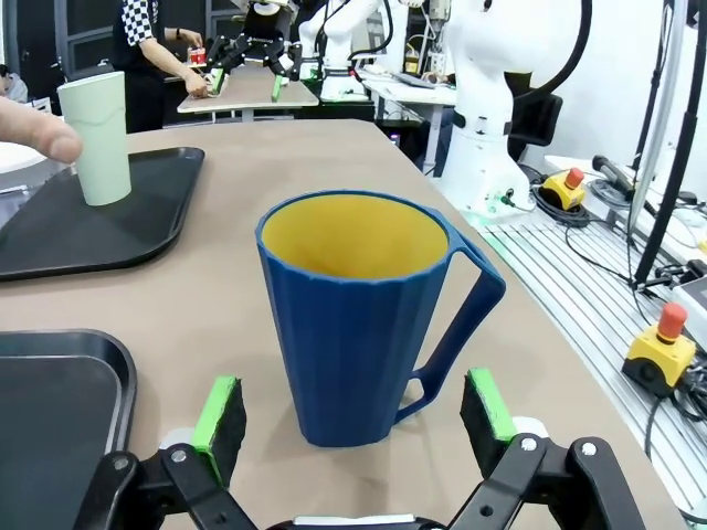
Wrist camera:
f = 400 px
Hey, how wide's the dark blue mug? (Unit: centimetres) Roughly 9.8 centimetres.
Find which of the black tray and the dark blue mug lies farther from the camera. The black tray.
i need the depth for the mint-green tumbler
(Unit: centimetres) Roughly 37.9 centimetres.
